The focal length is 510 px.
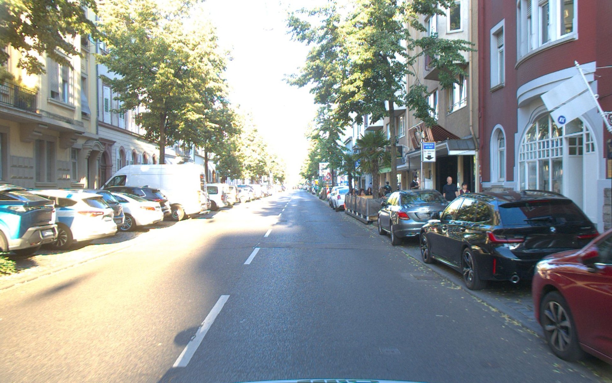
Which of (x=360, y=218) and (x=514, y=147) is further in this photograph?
(x=360, y=218)

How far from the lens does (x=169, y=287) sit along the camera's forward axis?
817 centimetres

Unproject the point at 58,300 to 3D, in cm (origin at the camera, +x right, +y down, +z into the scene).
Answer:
(-369, 156, 753)

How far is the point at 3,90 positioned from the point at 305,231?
1369 centimetres

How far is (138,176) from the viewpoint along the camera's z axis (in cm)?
2472

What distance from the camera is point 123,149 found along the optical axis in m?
35.6

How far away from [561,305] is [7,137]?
22621 mm

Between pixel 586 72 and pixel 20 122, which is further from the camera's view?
pixel 20 122

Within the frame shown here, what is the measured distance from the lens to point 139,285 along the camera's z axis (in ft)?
27.8

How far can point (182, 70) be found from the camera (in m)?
25.6

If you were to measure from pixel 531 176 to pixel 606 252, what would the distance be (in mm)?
14053

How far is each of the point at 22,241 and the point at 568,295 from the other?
1026 cm

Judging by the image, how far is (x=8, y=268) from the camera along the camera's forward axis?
9.53 metres

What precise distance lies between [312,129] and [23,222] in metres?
47.4

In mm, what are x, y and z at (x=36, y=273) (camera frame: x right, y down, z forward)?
(-5293, 1568, 9935)

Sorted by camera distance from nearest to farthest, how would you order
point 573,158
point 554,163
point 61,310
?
1. point 61,310
2. point 573,158
3. point 554,163

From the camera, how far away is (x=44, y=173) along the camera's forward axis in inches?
970

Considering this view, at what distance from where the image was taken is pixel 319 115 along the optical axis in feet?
185

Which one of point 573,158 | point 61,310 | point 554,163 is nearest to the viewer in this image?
point 61,310

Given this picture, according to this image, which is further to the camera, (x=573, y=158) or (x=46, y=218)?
(x=573, y=158)

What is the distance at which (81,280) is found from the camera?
9293 millimetres

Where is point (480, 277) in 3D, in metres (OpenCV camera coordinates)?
(2.52, 1.26, 7.65)

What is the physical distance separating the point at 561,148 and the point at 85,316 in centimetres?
1346
